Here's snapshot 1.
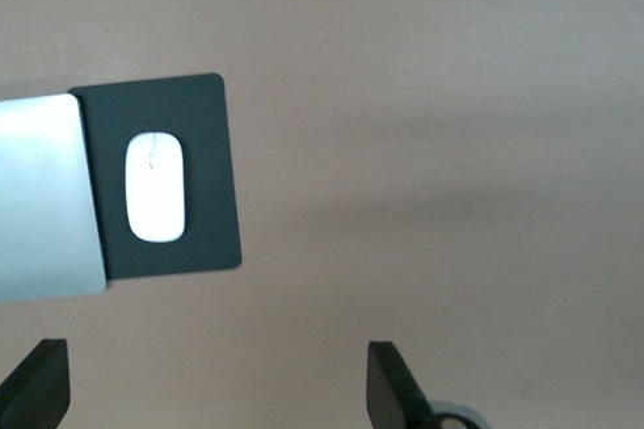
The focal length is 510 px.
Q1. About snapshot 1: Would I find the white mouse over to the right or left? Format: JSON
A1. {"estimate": "left"}

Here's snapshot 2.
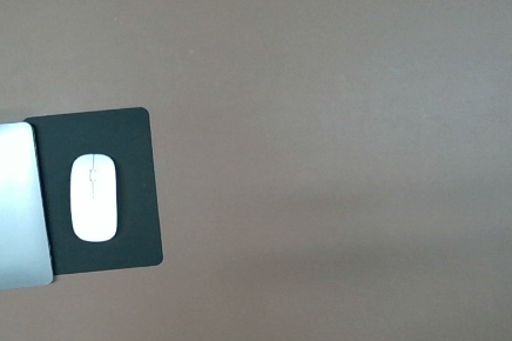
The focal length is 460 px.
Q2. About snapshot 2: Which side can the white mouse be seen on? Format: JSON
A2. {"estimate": "left"}

